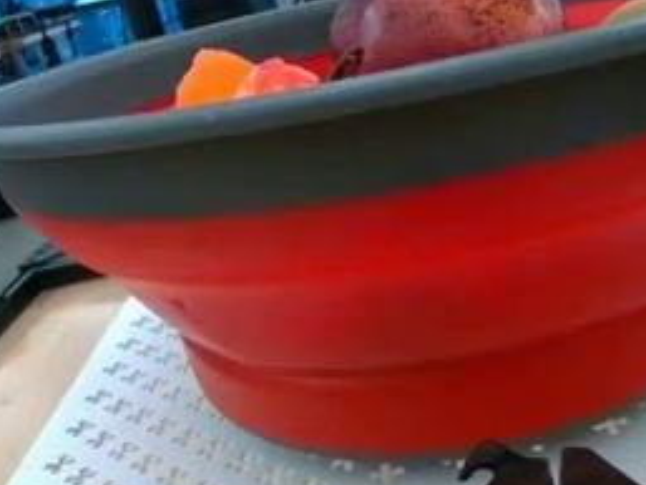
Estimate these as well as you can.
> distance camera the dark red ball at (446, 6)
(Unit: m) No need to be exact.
0.16 meters.
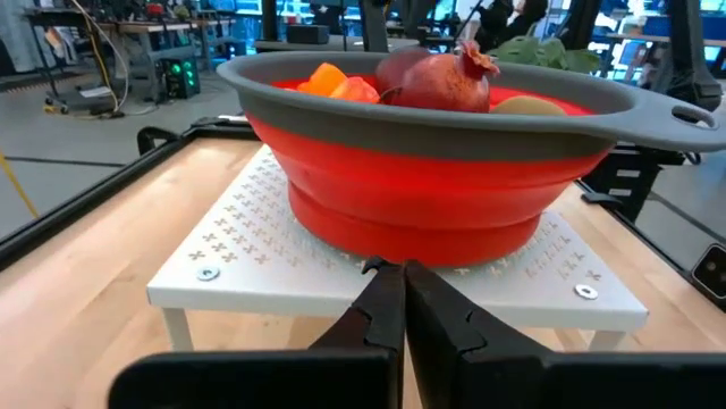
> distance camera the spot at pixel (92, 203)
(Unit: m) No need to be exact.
0.48 meters.
